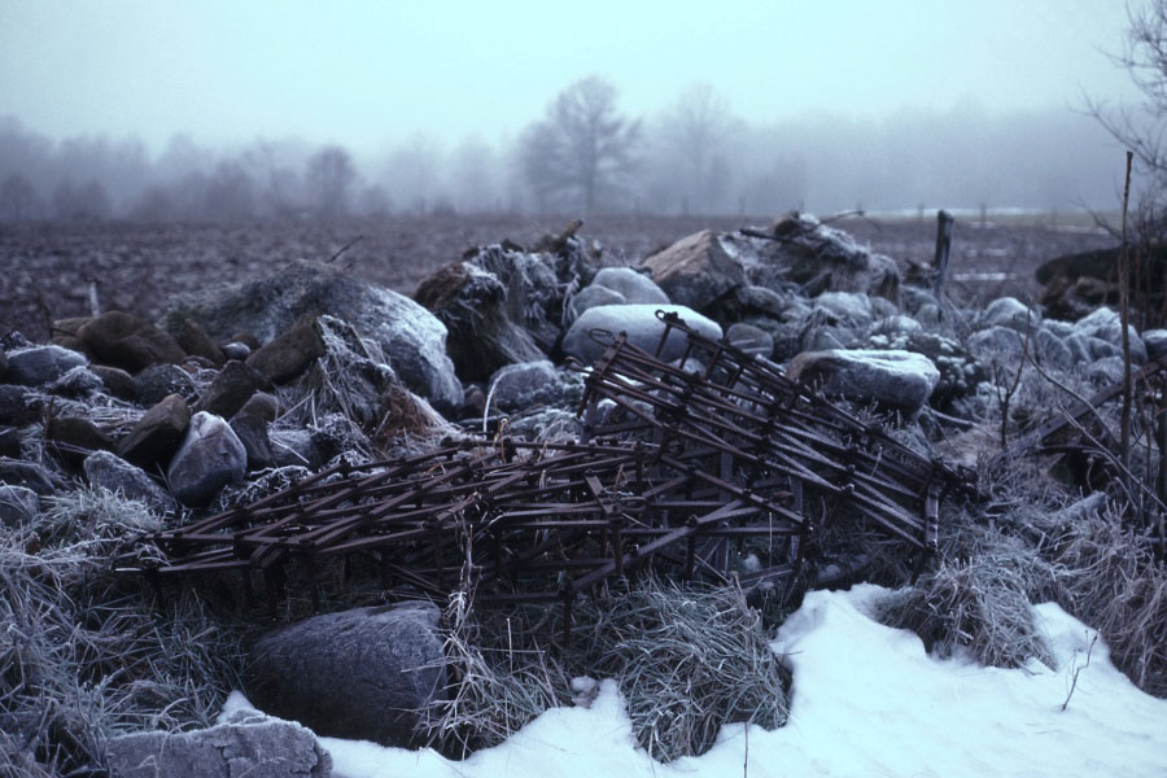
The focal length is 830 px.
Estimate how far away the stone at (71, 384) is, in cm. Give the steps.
Edge pixels: (51, 393), (96, 374)
Real size ≈ 27.2 cm
Apparent size = √((96 - 51)² + (393 - 374)²) = 49 px
Distance from the camera = focal length × real size / apparent size = 830 × 27.2 / 49 = 460.7 cm
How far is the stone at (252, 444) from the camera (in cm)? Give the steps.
Edge pixels: (244, 414), (266, 468)
Real size ≈ 27.9 cm
Apparent size = √((266 - 244)² + (468 - 414)²) = 58 px
Distance from the camera = focal length × real size / apparent size = 830 × 27.9 / 58 = 399.3 cm
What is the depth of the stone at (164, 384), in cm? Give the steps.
Edge pixels: (134, 390), (191, 374)
Real size ≈ 34.1 cm
Apparent size = √((191 - 134)² + (390 - 374)²) = 59 px
Distance from the camera = focal length × real size / apparent size = 830 × 34.1 / 59 = 479.7 cm
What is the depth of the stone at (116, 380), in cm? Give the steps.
Edge pixels: (89, 369), (136, 392)
Real size ≈ 30.4 cm
Apparent size = √((136 - 89)² + (392 - 369)²) = 52 px
Distance from the camera = focal length × real size / apparent size = 830 × 30.4 / 52 = 485.2 cm
